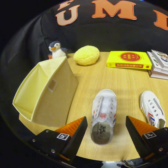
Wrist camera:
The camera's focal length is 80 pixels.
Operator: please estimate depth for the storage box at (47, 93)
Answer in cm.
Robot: 20
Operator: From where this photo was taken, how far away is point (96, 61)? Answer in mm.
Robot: 508
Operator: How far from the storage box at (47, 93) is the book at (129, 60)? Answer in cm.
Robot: 43
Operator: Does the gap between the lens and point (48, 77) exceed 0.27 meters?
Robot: Yes.
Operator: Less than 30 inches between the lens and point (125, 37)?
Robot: Yes.
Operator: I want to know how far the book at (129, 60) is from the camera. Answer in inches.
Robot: 14
